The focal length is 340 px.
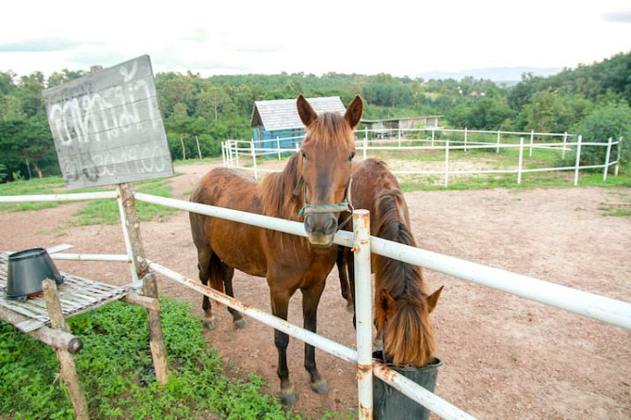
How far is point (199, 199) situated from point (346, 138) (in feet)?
6.86

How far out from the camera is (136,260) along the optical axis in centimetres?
291

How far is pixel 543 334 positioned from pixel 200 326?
347cm

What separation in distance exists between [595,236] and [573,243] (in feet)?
1.97

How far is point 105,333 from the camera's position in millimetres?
3207

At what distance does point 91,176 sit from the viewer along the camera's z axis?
114 inches

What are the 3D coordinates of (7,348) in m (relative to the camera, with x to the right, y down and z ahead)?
(-2.69, 1.21, 2.94)

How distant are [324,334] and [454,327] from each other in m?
1.35

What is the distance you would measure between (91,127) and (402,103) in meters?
75.1

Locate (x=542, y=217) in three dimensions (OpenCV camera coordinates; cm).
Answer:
(469, 15, 694)

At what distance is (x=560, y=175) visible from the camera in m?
11.5

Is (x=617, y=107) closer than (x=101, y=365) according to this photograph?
No

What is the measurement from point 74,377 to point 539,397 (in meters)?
3.19

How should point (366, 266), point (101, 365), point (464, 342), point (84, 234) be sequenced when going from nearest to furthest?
point (366, 266), point (101, 365), point (464, 342), point (84, 234)

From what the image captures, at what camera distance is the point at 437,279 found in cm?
462

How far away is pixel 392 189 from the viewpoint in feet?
8.96

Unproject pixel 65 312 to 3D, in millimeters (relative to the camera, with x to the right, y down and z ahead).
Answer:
(-1616, 660, 2176)

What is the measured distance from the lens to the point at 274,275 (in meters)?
2.46

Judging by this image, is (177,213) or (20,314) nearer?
(20,314)

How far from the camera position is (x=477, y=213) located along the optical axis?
24.6 ft

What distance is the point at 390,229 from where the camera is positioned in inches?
85.2

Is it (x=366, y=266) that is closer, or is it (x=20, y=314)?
(x=366, y=266)

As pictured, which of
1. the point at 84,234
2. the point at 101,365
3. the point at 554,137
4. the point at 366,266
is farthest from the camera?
the point at 554,137
